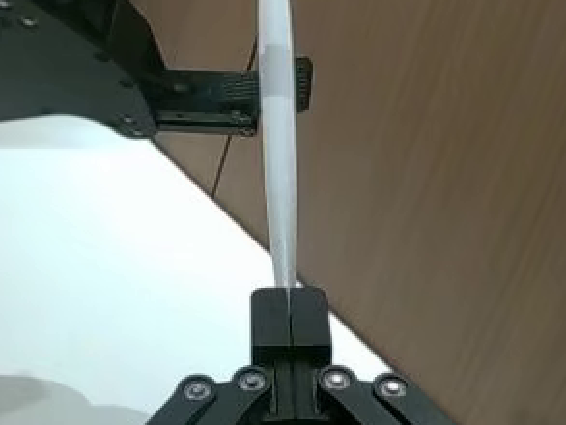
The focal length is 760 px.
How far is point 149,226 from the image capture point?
27.11 inches

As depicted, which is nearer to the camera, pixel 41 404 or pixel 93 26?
pixel 93 26

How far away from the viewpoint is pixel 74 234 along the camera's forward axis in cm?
64.0

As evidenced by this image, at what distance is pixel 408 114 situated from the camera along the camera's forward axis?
586mm

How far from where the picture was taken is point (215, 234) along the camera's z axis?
2.359 ft

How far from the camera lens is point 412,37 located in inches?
22.63

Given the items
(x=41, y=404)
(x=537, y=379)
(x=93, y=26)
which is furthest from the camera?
(x=537, y=379)

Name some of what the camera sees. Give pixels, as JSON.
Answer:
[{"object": "straw", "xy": [279, 113]}]

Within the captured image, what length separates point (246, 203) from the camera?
74.3 cm

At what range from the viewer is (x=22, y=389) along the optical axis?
18.71 inches

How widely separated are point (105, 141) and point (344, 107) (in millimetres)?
292

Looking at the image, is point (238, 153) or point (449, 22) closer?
point (449, 22)

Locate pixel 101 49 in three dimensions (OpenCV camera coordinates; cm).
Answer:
(-6.1, -5.5, 24.9)

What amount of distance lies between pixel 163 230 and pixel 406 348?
0.237 m

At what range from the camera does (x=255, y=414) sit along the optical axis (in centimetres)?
14.0

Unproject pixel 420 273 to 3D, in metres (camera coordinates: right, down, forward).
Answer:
(0.104, 0.045, 0.593)

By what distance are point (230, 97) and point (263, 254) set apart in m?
0.454

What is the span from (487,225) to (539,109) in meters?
0.089
